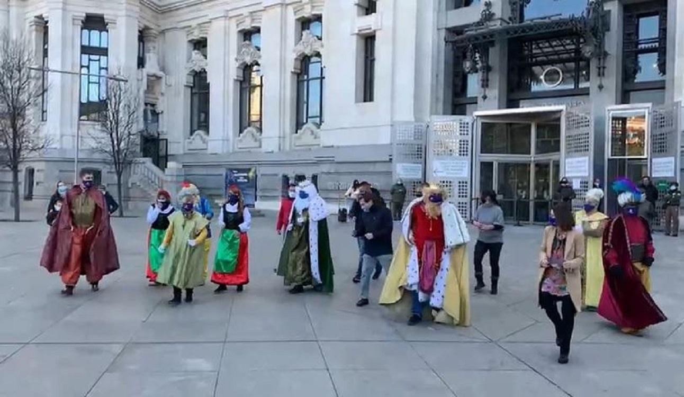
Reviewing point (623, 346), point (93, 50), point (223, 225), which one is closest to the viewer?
point (623, 346)

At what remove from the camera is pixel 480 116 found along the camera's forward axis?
22750 millimetres

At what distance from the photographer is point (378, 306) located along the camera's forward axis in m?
8.49

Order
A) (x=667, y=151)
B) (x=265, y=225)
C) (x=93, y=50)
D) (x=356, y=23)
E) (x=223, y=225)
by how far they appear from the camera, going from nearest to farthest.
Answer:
(x=223, y=225) → (x=667, y=151) → (x=265, y=225) → (x=356, y=23) → (x=93, y=50)

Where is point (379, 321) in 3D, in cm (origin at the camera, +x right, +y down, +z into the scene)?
(46, 150, 764)

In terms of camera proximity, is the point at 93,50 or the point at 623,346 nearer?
the point at 623,346

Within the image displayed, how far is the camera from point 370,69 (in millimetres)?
27078

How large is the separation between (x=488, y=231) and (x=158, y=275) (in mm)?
4892

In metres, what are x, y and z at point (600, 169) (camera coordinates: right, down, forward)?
(8.47, -0.94, 20.48)

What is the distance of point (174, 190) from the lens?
31781 mm

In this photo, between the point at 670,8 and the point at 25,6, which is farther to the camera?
the point at 25,6

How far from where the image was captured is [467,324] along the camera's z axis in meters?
7.48

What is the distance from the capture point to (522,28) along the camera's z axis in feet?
72.1

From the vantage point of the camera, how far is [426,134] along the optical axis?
2352 cm

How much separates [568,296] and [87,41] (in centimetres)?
3310

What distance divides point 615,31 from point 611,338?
17508 mm

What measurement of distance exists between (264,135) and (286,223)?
22530mm

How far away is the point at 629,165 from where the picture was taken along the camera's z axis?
19.6 metres

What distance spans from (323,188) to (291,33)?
9.17 meters

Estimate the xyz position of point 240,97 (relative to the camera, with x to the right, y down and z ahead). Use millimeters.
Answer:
(-5560, -5560, 34312)

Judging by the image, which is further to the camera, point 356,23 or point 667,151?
point 356,23

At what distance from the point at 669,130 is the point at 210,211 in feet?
49.1

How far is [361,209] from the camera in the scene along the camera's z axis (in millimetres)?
9078
